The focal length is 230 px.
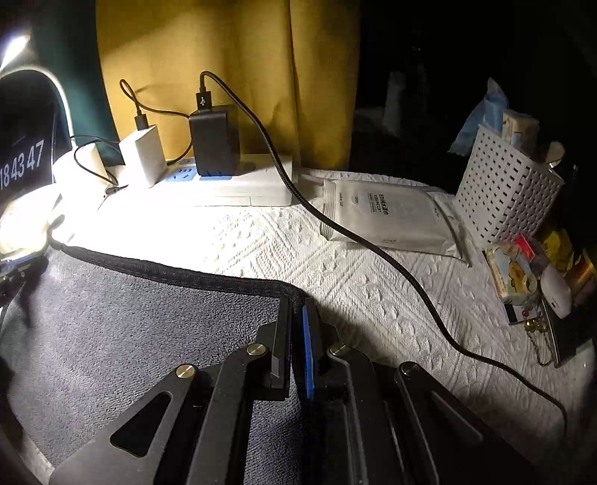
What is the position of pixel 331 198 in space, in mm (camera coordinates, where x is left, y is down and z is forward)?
(-34, -44, 218)

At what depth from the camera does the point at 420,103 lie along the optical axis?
0.660 ft

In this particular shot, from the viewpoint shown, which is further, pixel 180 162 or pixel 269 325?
pixel 180 162

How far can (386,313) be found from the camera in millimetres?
147

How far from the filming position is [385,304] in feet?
0.50

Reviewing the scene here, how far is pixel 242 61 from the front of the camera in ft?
0.57

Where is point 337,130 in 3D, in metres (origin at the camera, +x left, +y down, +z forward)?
(-0.049, -0.131, 0.241)

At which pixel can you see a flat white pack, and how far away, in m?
[392,216], 0.192 m

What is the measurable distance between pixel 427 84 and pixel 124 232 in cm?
36.3

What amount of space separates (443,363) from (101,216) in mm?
361

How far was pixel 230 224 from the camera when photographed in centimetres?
20.3

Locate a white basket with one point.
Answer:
[504,194]

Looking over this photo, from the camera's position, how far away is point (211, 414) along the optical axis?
0.05 m

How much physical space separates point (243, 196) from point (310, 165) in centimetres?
10.3

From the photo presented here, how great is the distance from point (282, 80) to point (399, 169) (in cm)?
18.4

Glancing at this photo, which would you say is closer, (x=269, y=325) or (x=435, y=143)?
(x=269, y=325)

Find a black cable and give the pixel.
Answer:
(392,261)

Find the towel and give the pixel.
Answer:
(131, 317)

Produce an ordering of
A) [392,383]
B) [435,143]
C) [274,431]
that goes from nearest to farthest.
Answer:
[392,383] → [274,431] → [435,143]

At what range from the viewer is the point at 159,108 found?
215 millimetres

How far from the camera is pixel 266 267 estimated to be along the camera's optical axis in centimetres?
17.3
